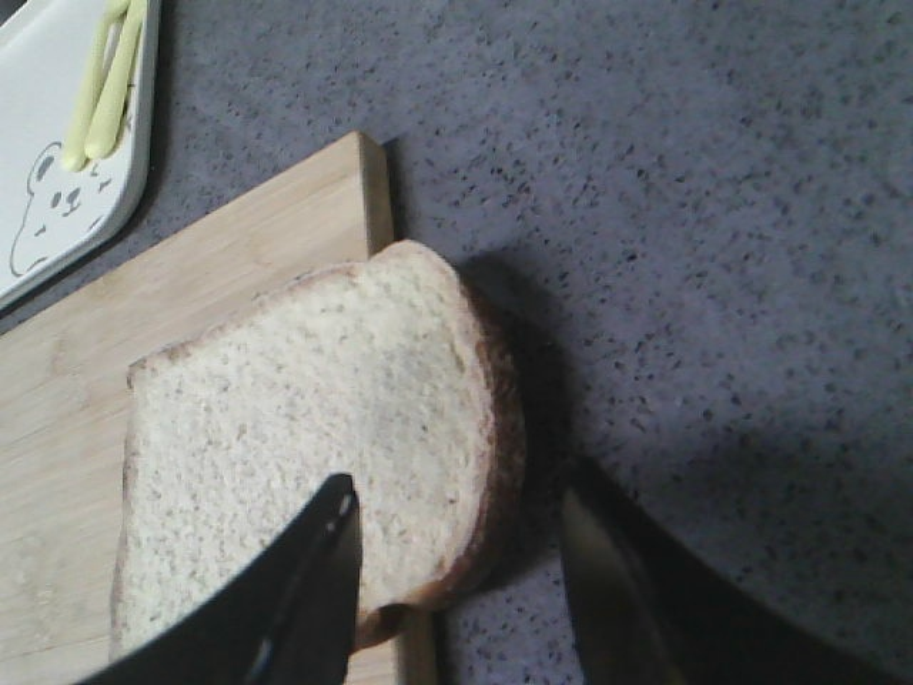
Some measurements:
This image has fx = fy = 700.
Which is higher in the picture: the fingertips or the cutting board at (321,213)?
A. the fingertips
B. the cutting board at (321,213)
B
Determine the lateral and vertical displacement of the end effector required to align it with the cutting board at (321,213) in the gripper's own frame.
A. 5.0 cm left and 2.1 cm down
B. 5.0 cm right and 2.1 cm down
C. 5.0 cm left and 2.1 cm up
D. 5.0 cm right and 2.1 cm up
C
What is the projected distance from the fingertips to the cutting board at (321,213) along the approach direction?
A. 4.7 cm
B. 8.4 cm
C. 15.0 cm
C
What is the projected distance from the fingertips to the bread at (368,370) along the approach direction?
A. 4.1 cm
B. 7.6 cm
B
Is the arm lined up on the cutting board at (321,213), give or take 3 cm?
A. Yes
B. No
B
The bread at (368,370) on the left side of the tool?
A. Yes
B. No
A
